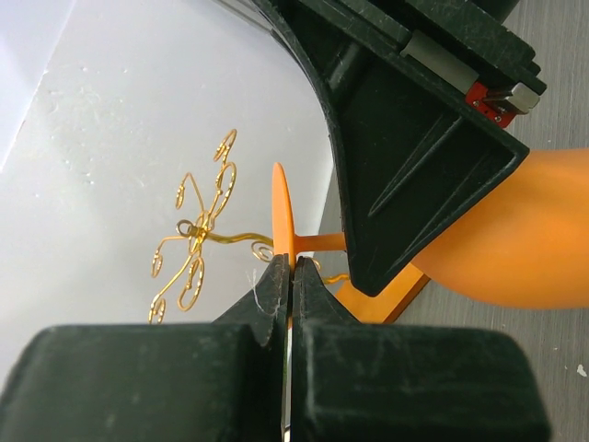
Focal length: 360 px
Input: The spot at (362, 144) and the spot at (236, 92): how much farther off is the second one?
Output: Estimated 63.1 cm.
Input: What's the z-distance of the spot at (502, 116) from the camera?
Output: It's 12.4 cm away.
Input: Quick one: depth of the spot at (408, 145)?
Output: Roughly 13.0 cm from the viewpoint.
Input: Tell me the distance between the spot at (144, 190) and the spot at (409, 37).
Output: Estimated: 63.5 cm.
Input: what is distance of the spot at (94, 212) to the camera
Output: Estimated at 62.3 cm.
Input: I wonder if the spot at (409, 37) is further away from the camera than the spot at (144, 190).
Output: No
